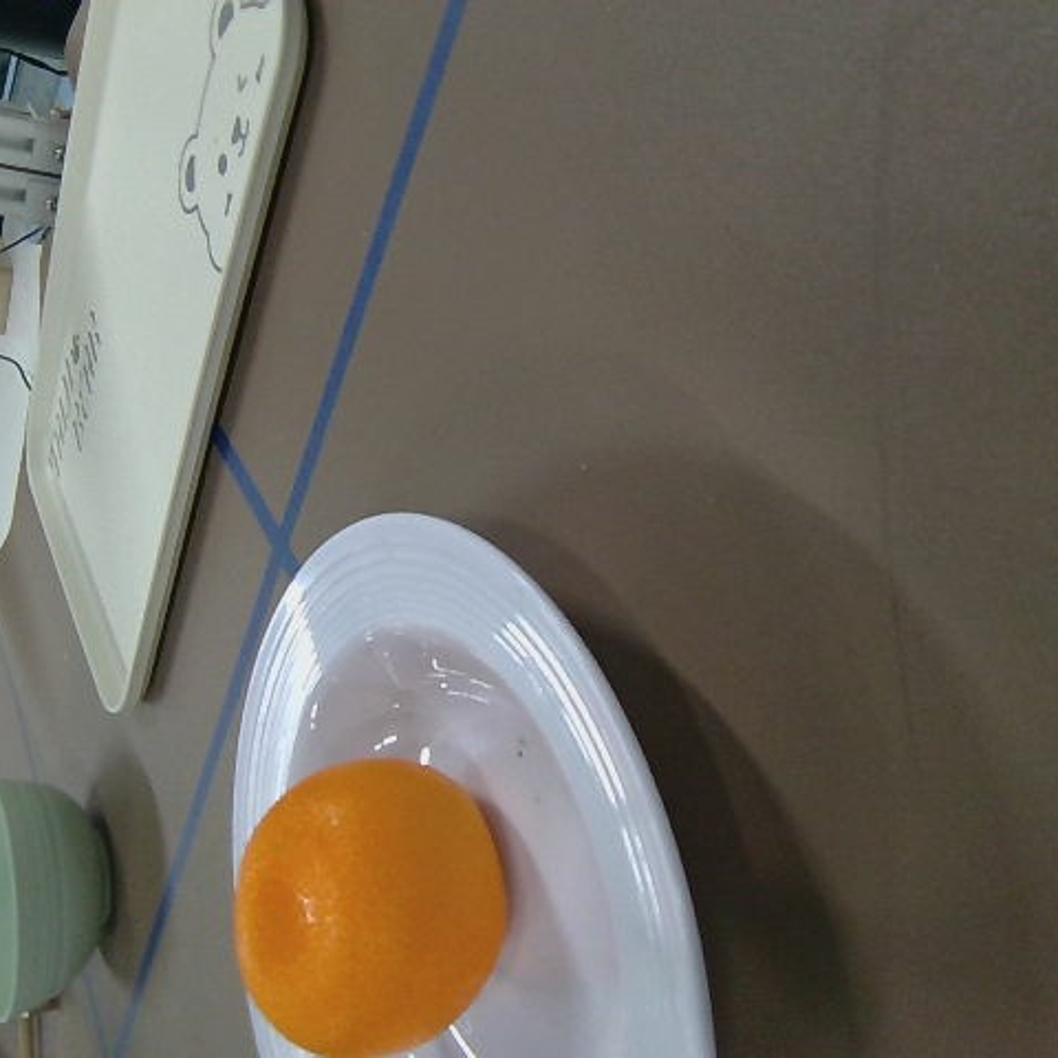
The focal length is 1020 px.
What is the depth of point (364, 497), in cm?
35.7
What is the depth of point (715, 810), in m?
0.230
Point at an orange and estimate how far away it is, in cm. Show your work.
Location: (369, 902)
Edge pixels: (236, 909), (505, 909)
Size in the image = 505 - 236 = 269 px
Real size ≈ 7.1 cm
Distance from the camera = focal length * real size / size in the image = 1020 * 7.1 / 269 = 26.9 cm
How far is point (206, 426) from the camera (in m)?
0.452
